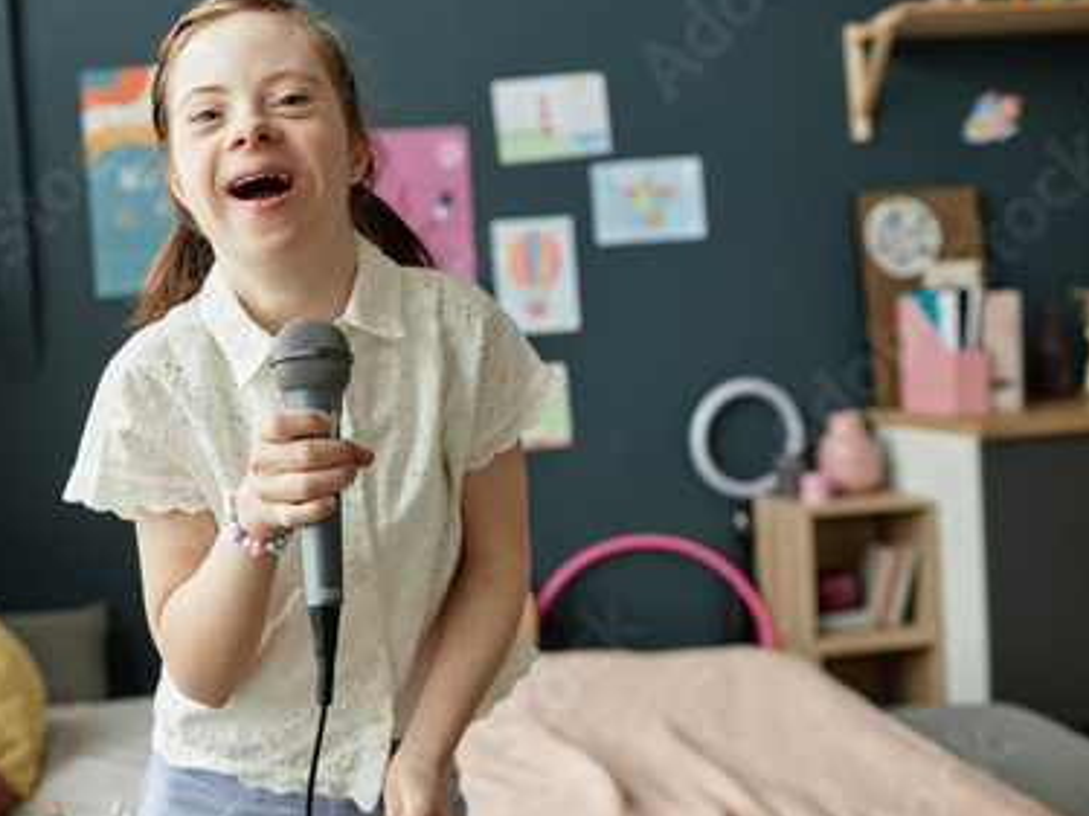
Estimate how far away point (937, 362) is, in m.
2.88
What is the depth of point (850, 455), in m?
2.94
